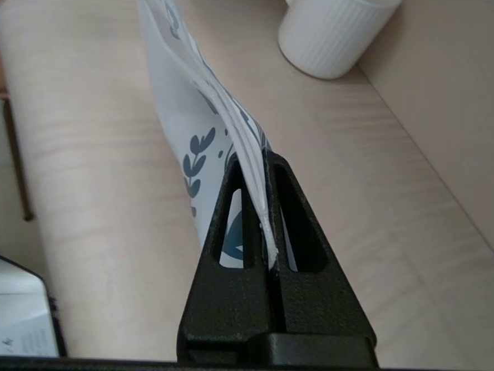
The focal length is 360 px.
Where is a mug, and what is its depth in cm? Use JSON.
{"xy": [344, 2], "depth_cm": 32.0}
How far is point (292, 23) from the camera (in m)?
0.372
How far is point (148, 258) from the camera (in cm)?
23.4
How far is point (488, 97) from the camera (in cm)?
31.6
